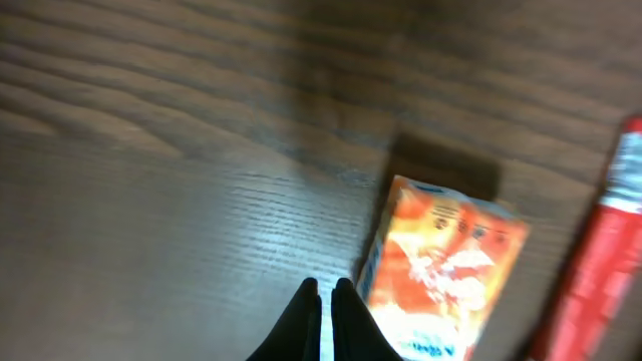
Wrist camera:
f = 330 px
The estimated depth of the orange box at (x=441, y=271) from the camera is 131 millimetres.
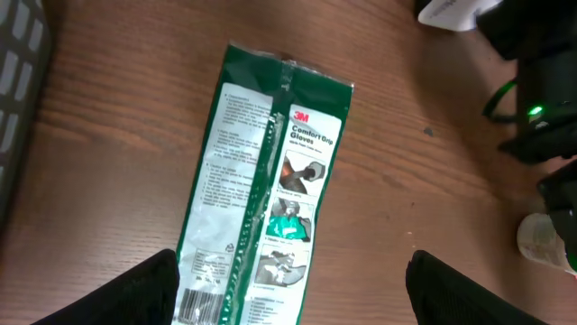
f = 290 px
The estimated depth of the green glove pack at (x=262, y=181) from the camera is 286 millimetres.
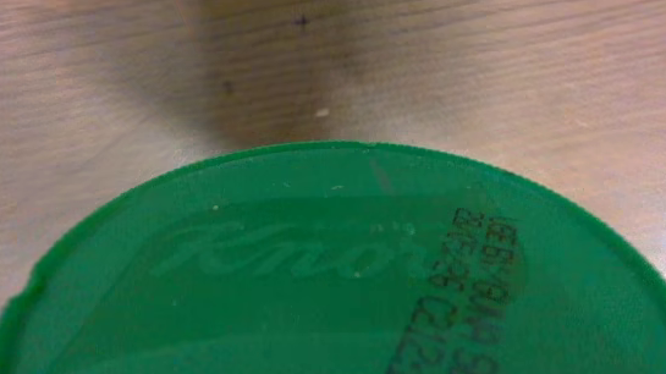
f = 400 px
The estimated depth of the spot at (x=583, y=199) from the camera is 191 millimetres.
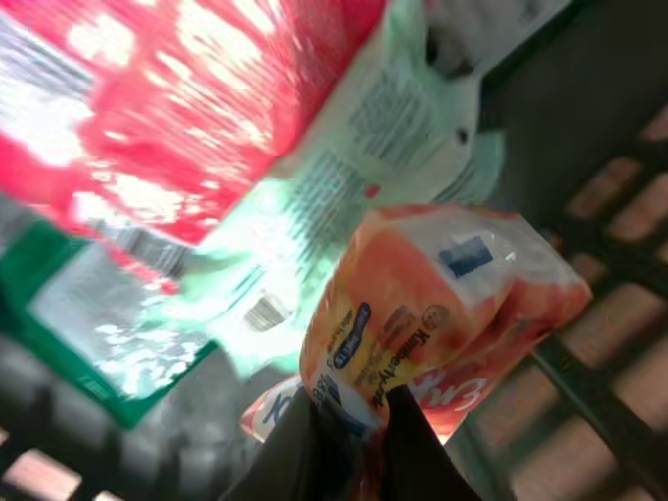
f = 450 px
The estimated depth of the spot at (x=369, y=53) from the camera is 128 millimetres.
